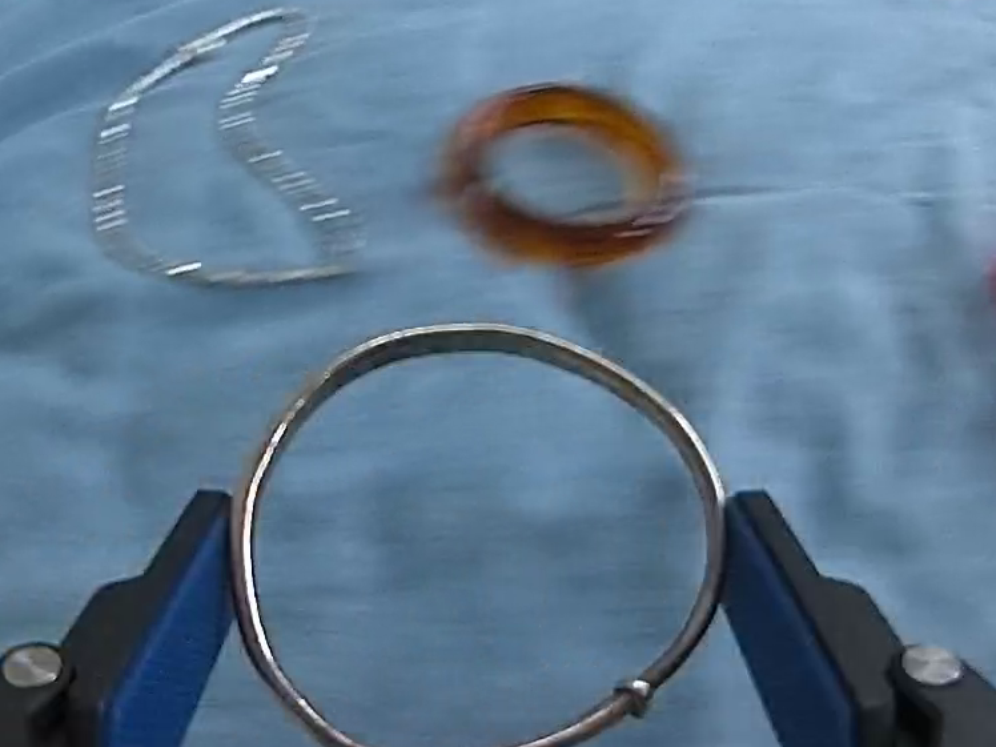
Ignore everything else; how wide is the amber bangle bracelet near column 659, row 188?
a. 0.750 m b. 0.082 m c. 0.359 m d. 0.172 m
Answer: b
